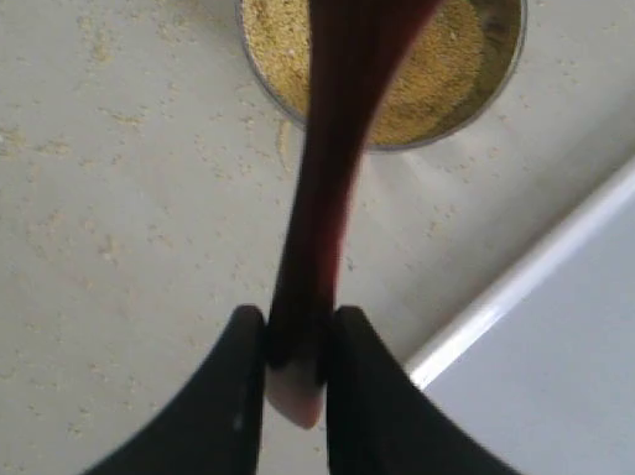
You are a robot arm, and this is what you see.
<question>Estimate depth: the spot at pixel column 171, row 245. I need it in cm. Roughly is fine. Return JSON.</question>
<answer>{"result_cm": 34}</answer>
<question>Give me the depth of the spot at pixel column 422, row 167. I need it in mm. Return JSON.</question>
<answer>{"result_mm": 346}</answer>
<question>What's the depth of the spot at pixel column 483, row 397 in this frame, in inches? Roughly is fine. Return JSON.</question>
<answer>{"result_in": 14}</answer>
